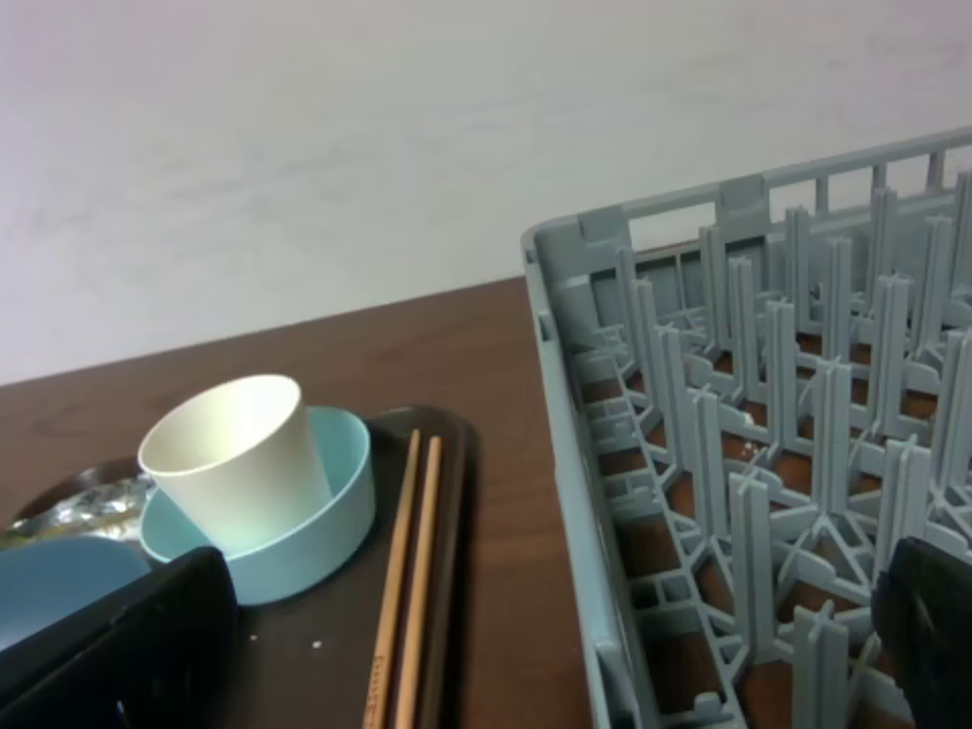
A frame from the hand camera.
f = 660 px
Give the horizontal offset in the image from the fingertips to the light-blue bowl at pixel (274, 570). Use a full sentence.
The horizontal offset in the image from the tool tip to the light-blue bowl at pixel (274, 570) is 131 mm to the left.

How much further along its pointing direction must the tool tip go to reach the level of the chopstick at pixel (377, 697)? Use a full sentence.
Moving straight along its axis, the tool tip reaches the level of the chopstick at pixel (377, 697) after 113 mm.

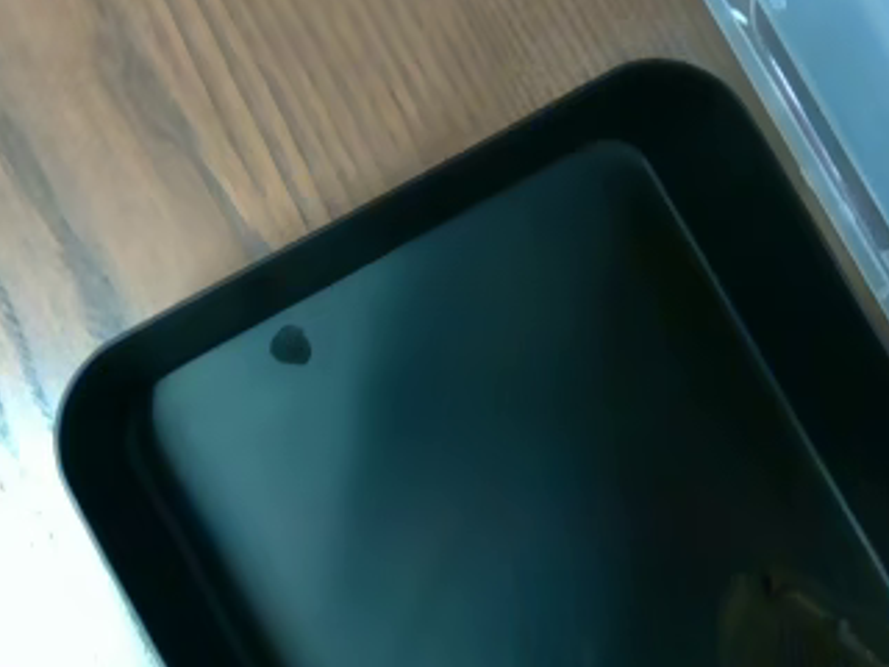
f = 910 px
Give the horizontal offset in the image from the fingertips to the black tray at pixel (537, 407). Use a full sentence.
The horizontal offset in the image from the tool tip to the black tray at pixel (537, 407) is 57 mm to the right.

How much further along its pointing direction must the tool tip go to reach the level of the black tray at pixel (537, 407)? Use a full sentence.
Moving straight along its axis, the tool tip reaches the level of the black tray at pixel (537, 407) after 145 mm.

